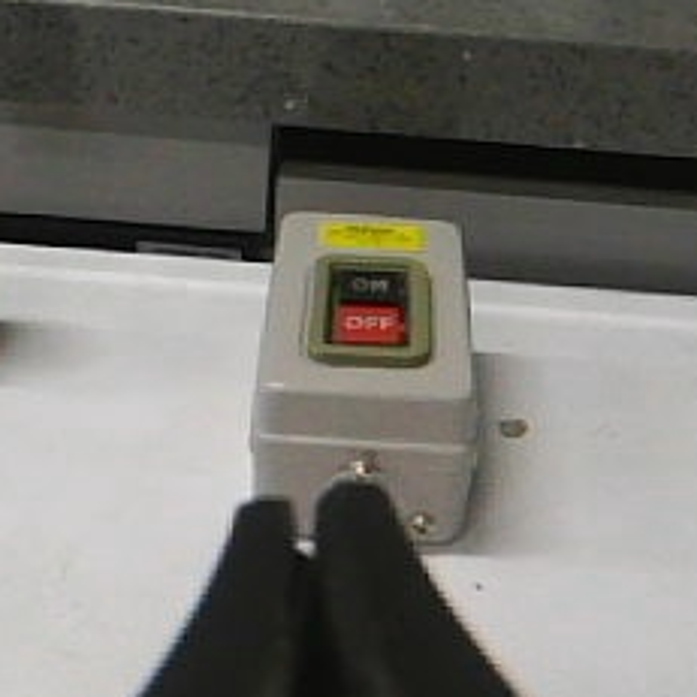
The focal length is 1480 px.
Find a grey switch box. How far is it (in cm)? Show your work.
Location: (363, 384)
Endpoints: (259, 367), (472, 384)
Apparent size = √((472 − 259)² + (384 − 367)²) = 214 px
Physical size ≈ 5.5 cm
Depth = focal length × physical size / apparent size = 1480 × 5.5 / 214 = 38.0 cm
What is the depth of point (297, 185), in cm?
52.9
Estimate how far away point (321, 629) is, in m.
0.09
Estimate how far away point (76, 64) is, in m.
0.50
